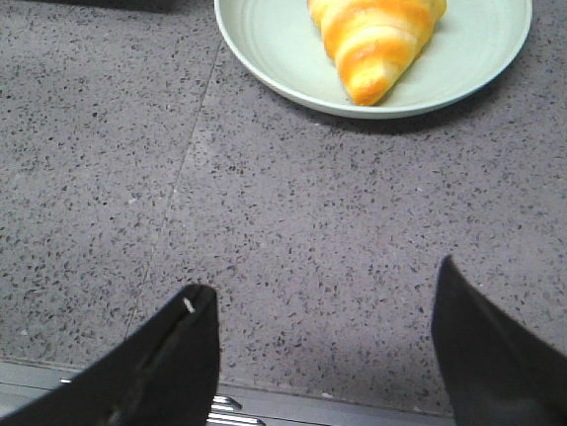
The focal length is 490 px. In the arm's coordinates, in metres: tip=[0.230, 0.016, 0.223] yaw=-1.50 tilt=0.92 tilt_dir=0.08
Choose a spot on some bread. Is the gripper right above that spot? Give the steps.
Bread: at (375, 26)
Spot straight below the gripper: (332, 398)
Error right in the image ≈ 0.031 m
Error up in the image ≈ 0.186 m
Image right, in the arm's axes = (cos(yaw), sin(yaw)) = (cos(-1.50), sin(-1.50)) = (0.071, -0.997)
Image up, in the arm's axes = (-sin(yaw), cos(yaw)) = (0.997, 0.071)
Move = error right · image right + error up · image up = 0.031 · (0.071, -0.997) + 0.186 · (0.997, 0.071) = (0.188, -0.018) m
Goal = tip + move = (0.230, 0.016) + (0.188, -0.018) = (0.418, -0.002) m
Distance to move = √(0.188² + (-0.018)²) = 0.189 m
Lined up (within 0.02 m)? 0.189 ≥ 0.02, so no
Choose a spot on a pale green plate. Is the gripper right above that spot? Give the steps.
Pale green plate: at (262, 28)
Spot straight below the gripper: (332, 398)
Error right in the image ≈ -0.039 m
Error up in the image ≈ 0.224 m
Image right, in the arm's axes = (cos(yaw), sin(yaw)) = (cos(-1.50), sin(-1.50)) = (0.071, -0.997)
Image up, in the arm's axes = (-sin(yaw), cos(yaw)) = (0.997, 0.071)
Move = error right · image right + error up · image up = -0.039 · (0.071, -0.997) + 0.224 · (0.997, 0.071) = (0.221, 0.055) m
Goal = tip + move = (0.230, 0.016) + (0.221, 0.055) = (0.451, 0.071) m
Distance to move = √(0.221² + 0.055²) = 0.228 m
Lined up (within 0.02 m)? 0.228 ≥ 0.02, so no
